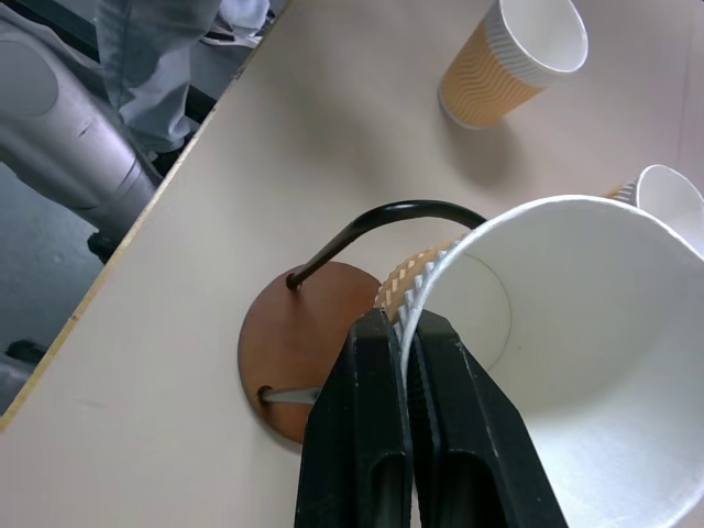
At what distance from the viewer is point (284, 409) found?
0.757 ft

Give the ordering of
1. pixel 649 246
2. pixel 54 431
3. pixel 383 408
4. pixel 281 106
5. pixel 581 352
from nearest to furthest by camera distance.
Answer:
pixel 383 408
pixel 649 246
pixel 581 352
pixel 54 431
pixel 281 106

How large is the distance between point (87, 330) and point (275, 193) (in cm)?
12.6

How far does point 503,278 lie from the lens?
13.6 cm

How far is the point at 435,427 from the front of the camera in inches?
2.45

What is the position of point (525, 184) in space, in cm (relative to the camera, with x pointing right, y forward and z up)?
(14.7, 35.7, 6.5)

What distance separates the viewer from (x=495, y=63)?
0.279 metres

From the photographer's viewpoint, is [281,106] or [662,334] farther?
[281,106]

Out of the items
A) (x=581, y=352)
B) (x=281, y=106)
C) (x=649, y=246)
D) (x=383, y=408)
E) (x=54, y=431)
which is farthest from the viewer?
(x=281, y=106)

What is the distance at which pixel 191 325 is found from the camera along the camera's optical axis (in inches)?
8.92

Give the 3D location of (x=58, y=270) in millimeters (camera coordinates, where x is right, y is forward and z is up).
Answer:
(-525, 789, -11)

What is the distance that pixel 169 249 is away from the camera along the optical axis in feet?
0.762

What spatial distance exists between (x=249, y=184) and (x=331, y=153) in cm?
6.3

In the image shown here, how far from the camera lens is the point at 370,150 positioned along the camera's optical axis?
1.003 feet

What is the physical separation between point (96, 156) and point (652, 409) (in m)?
0.392

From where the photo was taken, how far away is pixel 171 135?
779mm

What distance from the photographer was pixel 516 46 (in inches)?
10.36

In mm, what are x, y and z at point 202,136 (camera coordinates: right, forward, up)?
(-85, 256, 75)

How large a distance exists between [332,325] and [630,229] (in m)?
0.187

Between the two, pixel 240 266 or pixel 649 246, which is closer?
pixel 649 246

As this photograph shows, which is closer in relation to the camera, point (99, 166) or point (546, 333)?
point (546, 333)

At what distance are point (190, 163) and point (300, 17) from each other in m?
0.149

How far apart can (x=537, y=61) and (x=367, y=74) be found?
0.118 m
